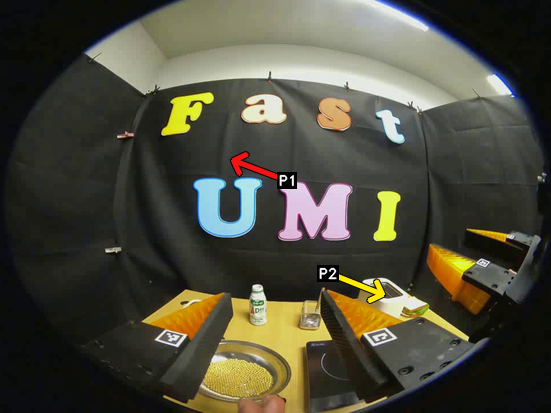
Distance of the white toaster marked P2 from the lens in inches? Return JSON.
{"answer_in": 19.1}
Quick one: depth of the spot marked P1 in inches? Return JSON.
{"answer_in": 32.7}
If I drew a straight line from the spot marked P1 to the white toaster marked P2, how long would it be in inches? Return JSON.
{"answer_in": 35.1}
